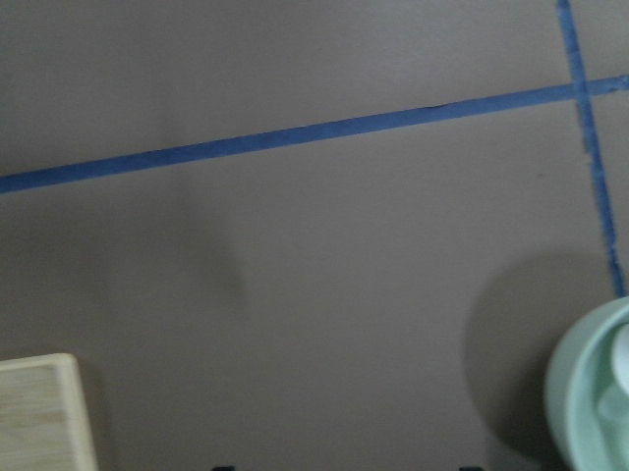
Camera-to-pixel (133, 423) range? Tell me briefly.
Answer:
27.5cm from the camera.
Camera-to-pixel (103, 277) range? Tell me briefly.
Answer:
27.4cm from the camera.
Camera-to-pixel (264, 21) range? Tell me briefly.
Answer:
28.0cm from the camera.
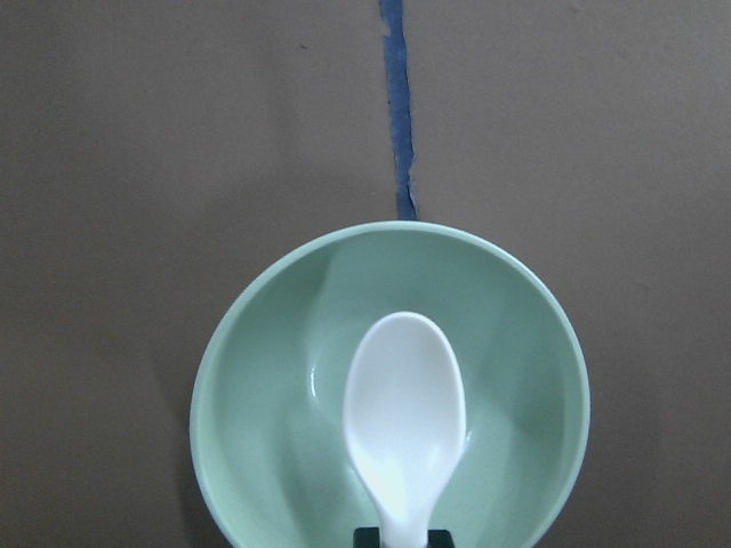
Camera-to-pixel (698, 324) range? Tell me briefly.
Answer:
24.8cm from the camera.
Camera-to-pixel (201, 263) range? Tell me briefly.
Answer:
22.0cm from the camera.
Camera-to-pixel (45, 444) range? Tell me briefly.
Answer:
22.0cm from the camera.
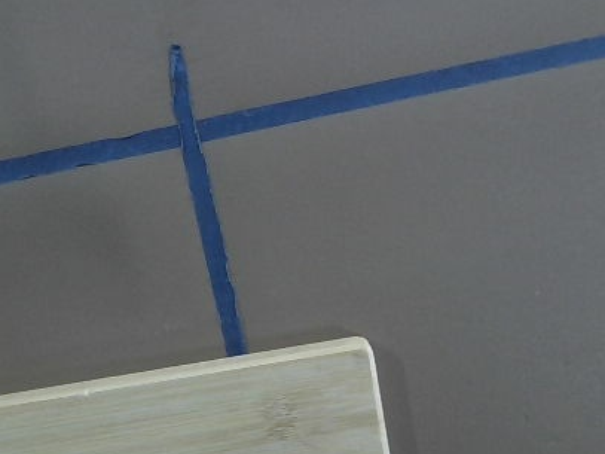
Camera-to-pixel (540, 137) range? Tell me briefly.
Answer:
30.9cm from the camera.
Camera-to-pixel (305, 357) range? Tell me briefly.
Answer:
29.2cm from the camera.
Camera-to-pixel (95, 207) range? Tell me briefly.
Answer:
30.0cm from the camera.
